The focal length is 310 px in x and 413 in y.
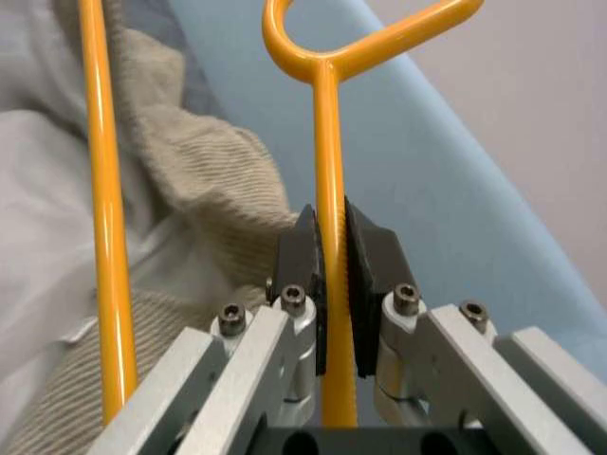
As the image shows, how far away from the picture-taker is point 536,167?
0.623 metres

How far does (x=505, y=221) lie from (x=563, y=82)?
0.256 metres

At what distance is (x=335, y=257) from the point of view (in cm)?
11.7

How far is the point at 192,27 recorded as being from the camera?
897mm

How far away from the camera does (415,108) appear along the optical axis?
0.616 m

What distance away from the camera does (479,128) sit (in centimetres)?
67.1

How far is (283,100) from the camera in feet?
2.477

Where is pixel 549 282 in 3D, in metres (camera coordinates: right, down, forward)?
(0.425, 0.068, 0.519)

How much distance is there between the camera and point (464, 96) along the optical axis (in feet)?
2.238

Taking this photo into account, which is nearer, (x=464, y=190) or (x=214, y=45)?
(x=464, y=190)

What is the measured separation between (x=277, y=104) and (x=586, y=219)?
67.2 cm

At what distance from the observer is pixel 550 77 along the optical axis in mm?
604

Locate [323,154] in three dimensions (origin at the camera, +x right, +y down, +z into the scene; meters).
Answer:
(0.010, -0.024, 0.129)

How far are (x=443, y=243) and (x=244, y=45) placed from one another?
61.1cm

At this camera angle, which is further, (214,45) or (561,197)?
(214,45)

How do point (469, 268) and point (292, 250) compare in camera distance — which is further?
point (469, 268)

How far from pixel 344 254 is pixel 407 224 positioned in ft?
1.791

